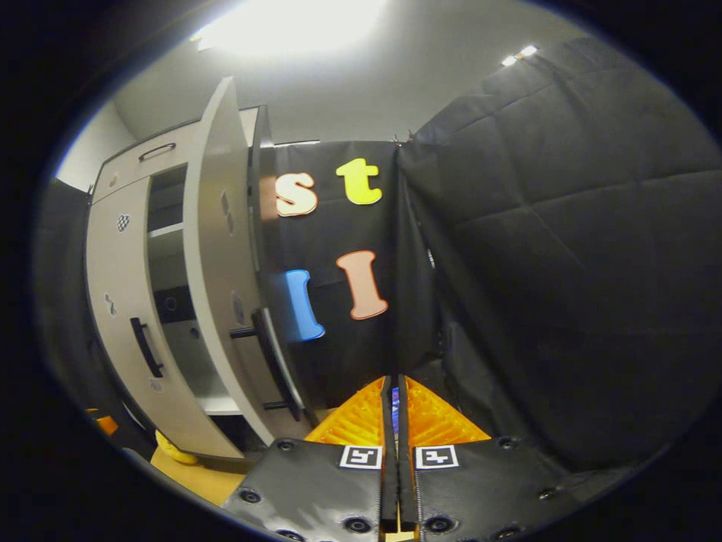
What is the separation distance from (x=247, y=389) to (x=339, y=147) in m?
1.183

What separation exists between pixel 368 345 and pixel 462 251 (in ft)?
1.935

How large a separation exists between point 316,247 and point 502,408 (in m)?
1.102

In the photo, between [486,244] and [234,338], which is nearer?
[234,338]

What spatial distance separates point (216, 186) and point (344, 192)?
873mm

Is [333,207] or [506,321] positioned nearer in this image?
[506,321]

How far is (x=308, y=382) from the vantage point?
0.519 m

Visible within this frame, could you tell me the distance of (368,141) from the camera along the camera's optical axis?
1097 mm

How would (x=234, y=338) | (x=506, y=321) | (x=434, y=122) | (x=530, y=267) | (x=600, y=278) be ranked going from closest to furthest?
(x=234, y=338)
(x=600, y=278)
(x=530, y=267)
(x=506, y=321)
(x=434, y=122)

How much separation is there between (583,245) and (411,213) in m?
0.800

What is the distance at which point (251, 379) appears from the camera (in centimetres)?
20.7

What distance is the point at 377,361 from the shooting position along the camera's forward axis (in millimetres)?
1015

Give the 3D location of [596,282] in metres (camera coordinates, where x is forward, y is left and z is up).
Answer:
(0.338, -0.508, -0.026)

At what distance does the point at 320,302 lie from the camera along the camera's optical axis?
3.092 feet

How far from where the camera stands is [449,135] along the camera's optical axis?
2.389 feet

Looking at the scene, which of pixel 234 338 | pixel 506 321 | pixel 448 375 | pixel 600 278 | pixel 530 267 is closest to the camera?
pixel 234 338

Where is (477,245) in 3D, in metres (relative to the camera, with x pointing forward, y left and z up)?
(0.721, -0.378, 0.099)

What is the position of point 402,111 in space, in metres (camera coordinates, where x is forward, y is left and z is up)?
(1.173, -0.212, 1.125)

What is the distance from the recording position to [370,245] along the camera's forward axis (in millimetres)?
1047

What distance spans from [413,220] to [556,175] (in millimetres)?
722

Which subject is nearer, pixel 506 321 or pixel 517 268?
pixel 517 268

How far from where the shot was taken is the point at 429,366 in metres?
1.025

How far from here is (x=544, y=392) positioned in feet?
1.676
